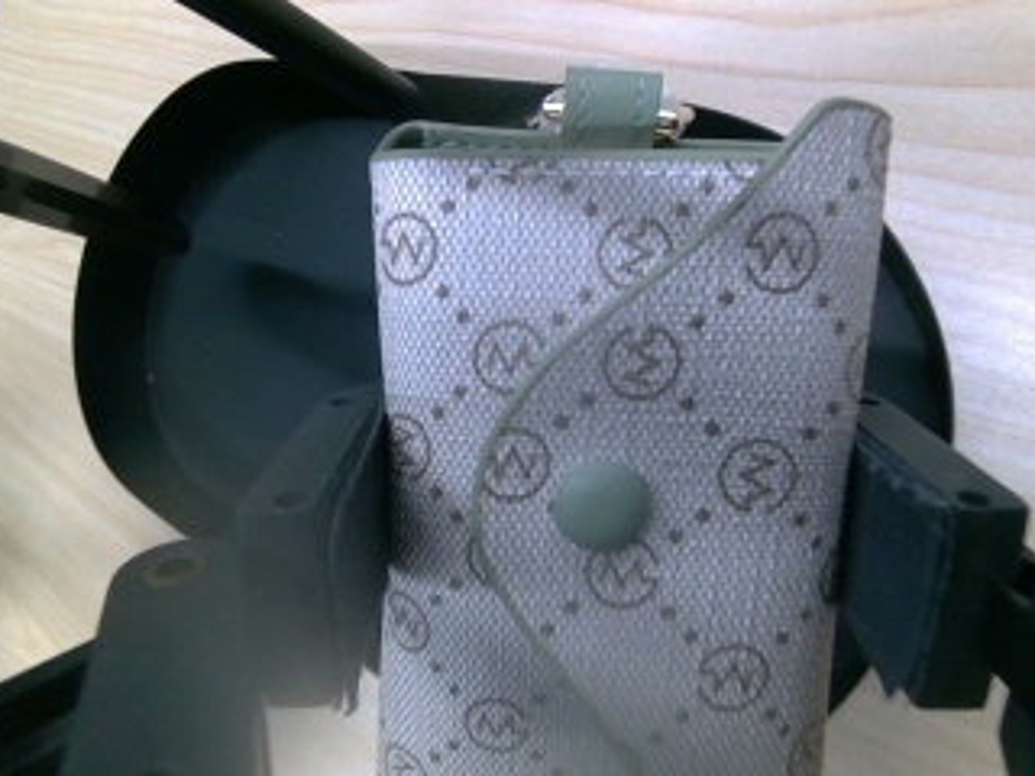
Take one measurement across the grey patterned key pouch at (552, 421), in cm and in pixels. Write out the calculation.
Real span ≈ 5.2 cm
Opposite edges: (389, 421), (852, 421)
Span in pixels = 852 - 389 = 463 px
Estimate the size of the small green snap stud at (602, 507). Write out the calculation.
Real span ≈ 1.0 cm
Opposite edges: (554, 507), (648, 507)
Span in pixels = 648 - 554 = 94 px
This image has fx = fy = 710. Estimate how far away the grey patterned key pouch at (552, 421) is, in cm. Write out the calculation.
Distance = focal length * real span / span in pixels = 710 * 5.2 / 463 = 8.0 cm
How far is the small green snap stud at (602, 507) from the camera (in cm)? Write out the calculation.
Distance = focal length * real span / span in pixels = 710 * 1.0 / 94 = 7.6 cm
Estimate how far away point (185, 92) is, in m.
0.244
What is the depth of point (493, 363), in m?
0.076
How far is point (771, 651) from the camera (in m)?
0.079
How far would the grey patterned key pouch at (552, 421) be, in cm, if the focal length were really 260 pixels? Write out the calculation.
Distance = focal length * real span / span in pixels = 260 * 5.2 / 463 = 2.9 cm
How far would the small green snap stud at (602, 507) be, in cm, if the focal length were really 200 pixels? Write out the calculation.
Distance = focal length * real span / span in pixels = 200 * 1.0 / 94 = 2.1 cm
